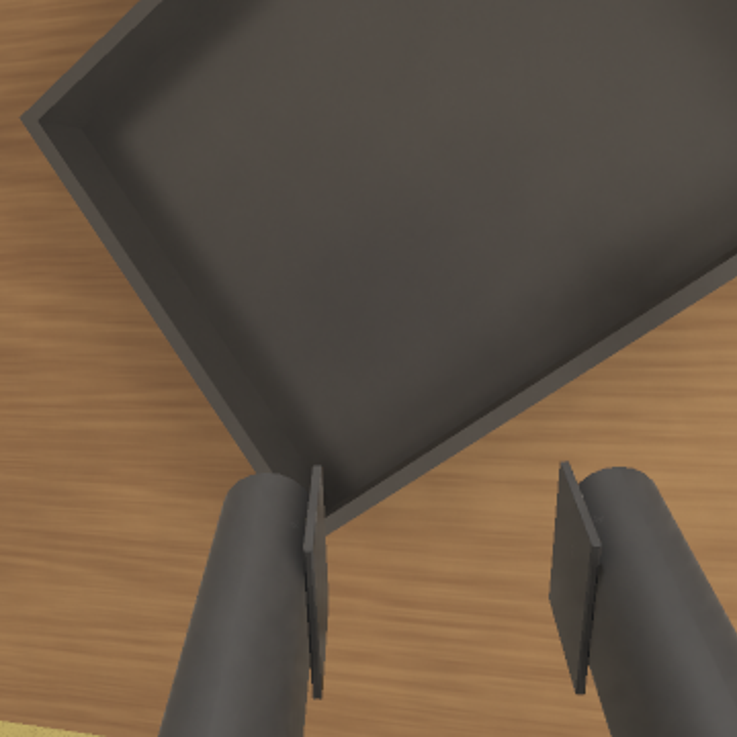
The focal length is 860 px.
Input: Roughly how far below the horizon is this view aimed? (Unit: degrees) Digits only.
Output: 71
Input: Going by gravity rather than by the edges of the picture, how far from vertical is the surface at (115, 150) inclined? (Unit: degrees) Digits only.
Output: 90
